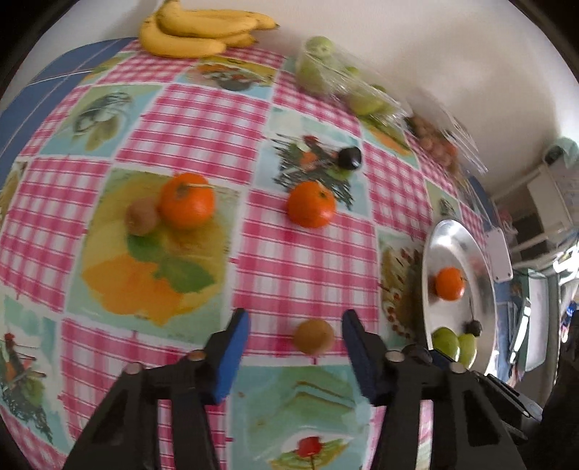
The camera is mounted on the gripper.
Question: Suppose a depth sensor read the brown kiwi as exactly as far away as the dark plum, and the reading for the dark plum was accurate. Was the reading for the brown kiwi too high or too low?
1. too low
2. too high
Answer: 2

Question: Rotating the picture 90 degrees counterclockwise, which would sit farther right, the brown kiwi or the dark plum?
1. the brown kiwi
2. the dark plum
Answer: 1

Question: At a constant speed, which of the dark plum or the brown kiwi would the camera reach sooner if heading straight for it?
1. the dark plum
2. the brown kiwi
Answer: 2

